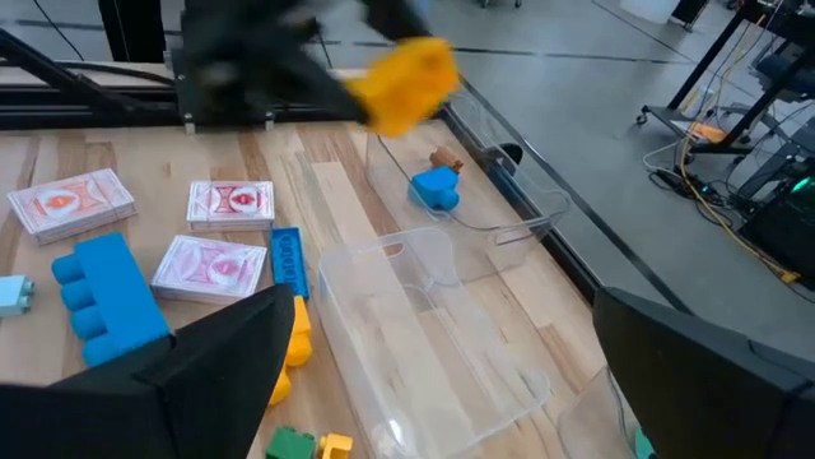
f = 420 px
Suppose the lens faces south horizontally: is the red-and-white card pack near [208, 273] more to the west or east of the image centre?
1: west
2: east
2
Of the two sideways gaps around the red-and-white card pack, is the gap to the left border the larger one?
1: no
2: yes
1
